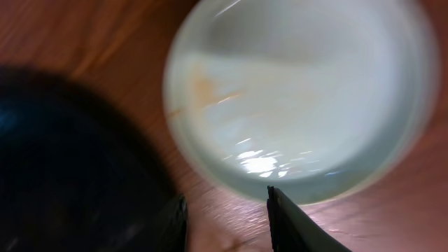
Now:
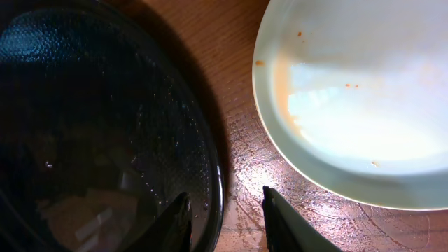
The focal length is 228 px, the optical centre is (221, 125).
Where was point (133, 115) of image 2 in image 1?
[82, 180]
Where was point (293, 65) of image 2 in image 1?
[204, 108]
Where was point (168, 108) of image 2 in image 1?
[112, 166]
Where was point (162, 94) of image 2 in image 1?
[104, 155]
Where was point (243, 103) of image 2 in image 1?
[175, 147]
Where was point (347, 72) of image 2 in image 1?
[246, 105]
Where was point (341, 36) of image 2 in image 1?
[232, 79]
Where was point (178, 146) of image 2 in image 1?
[130, 198]
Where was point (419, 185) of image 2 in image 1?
[326, 180]
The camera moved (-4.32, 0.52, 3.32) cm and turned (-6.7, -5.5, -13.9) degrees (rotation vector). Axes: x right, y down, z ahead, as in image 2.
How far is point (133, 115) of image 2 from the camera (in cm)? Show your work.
In image 1: (82, 180)
Lens distortion: small
Corrected for the turn = (82, 180) rotated by (6.7, 5.5, 13.9) degrees = (106, 121)
Shift in x = 106 − 133 = -27 px
Pixels from centre = 106 − 221 = -115 px
Depth = (focal length × move right − pixels from centre × move ahead) ÷ shift = (228 × (-4.32) − (-115) × 3.32) ÷ (-27) = (-984.96 − (-381.8)) ÷ (-27) = -603.16 ÷ (-27) = 22.3 cm
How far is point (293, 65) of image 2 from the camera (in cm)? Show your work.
In image 1: (204, 108)
Lens distortion: small
Corrected for the turn = (204, 108) rotated by (6.7, 5.5, 13.9) degrees = (234, 80)
Shift in x = 234 − 293 = -59 px
Pixels from centre = 234 − 221 = 13 px
Depth = (focal length × move right − pixels from centre × move ahead) ÷ shift = (228 × (-4.32) − 13 × 3.32) ÷ (-59) = (-984.96 − 43.16) ÷ (-59) = -1028.12 ÷ (-59) = 17.4 cm
